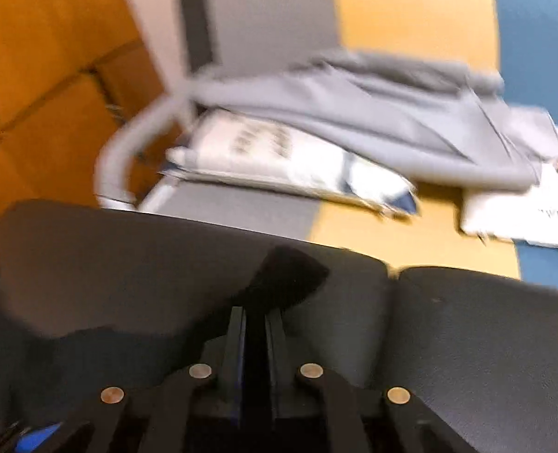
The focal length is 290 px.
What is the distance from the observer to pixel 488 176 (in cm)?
34.6

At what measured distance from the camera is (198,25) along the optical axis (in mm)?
710

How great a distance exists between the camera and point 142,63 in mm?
977

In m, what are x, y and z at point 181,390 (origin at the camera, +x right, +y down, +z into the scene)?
(-0.024, 0.042, 0.060)

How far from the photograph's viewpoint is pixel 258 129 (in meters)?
0.537

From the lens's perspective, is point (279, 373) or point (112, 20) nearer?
point (279, 373)

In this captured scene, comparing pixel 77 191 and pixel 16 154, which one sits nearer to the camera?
pixel 16 154

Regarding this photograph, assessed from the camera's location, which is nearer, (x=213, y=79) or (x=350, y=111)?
(x=350, y=111)

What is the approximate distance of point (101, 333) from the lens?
8.02 inches

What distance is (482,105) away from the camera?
419 mm

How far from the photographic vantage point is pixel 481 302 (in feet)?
0.526

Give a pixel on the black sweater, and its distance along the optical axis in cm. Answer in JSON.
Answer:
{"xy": [284, 276], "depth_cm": 21.3}

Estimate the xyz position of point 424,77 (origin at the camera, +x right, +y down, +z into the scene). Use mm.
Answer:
(283, -283, 438)

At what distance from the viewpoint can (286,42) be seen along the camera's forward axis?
61.4 centimetres

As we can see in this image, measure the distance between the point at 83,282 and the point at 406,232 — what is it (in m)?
0.468

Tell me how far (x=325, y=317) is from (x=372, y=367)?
1.87 inches

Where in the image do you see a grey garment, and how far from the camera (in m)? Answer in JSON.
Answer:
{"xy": [353, 109], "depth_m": 0.461}

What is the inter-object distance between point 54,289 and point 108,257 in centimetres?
9.1

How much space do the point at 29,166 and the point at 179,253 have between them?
863mm
